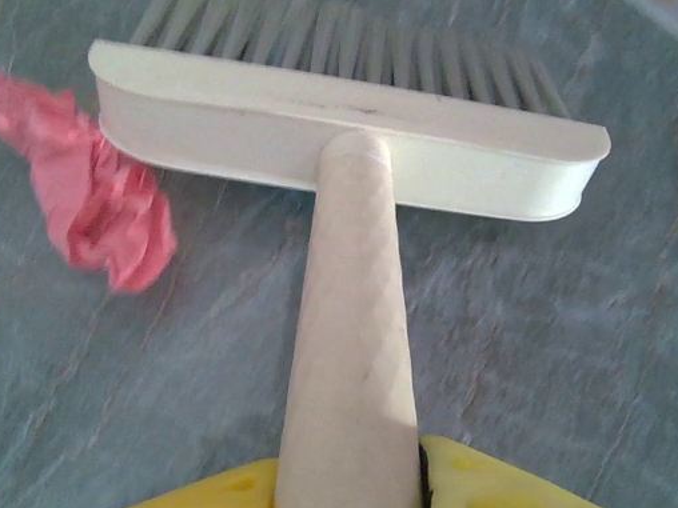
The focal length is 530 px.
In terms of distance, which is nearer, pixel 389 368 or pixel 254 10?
pixel 389 368

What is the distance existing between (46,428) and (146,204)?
73mm

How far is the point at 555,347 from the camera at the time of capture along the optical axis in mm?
180

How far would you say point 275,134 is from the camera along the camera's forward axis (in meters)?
0.146

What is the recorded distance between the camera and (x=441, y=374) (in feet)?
0.560

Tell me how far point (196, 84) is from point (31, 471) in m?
0.117

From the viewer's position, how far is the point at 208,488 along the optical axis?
0.078m

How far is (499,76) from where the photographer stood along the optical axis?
19.3 centimetres

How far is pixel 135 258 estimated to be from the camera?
0.165m

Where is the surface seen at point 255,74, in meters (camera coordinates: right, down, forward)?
(-0.024, -0.052, 0.153)

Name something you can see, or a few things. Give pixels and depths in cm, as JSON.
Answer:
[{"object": "brush", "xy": [346, 143], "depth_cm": 14.2}, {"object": "pink scrap", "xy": [92, 203], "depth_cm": 15.9}]

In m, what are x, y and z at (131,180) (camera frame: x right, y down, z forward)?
(-0.065, -0.023, 0.166)

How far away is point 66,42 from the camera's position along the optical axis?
19.2 cm

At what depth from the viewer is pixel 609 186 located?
0.682 ft

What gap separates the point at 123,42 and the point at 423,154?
0.408 ft

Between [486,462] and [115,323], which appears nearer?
[486,462]

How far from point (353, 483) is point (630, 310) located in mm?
159

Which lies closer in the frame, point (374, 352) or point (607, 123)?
point (374, 352)
